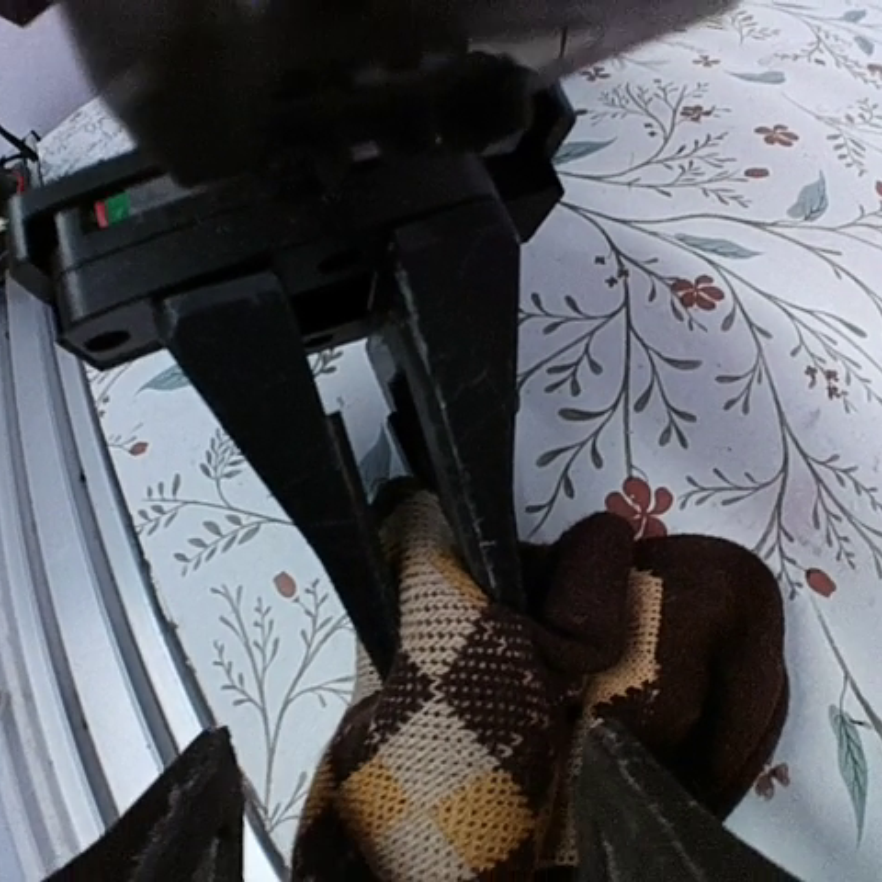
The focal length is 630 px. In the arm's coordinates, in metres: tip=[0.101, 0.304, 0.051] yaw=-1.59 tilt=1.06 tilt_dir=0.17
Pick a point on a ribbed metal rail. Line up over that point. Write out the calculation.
Ribbed metal rail: pixel (4, 609)
Where the gripper would land: (409, 757)
Offset right in the picture ≈ -0.168 m
Offset up in the picture ≈ 0.050 m
Picture right, in the arm's axes = (cos(yaw), sin(yaw)) = (cos(-1.59), sin(-1.59)) = (-0.019, -1.000)
Picture up, in the arm's axes = (-sin(yaw), cos(yaw)) = (1.000, -0.019)
Move = offset right × picture right + offset up × picture up = -0.168 × (-0.019, -1.000) + 0.050 × (1.000, -0.019) = (0.053, 0.167) m
New position = tip + move = (0.101, 0.304) + (0.053, 0.167) = (0.154, 0.471) m
Distance to move = √(0.053² + 0.167²) = 0.175 m
Lined up before moving (within 0.02 m)? 0.175 ≥ 0.02, so no
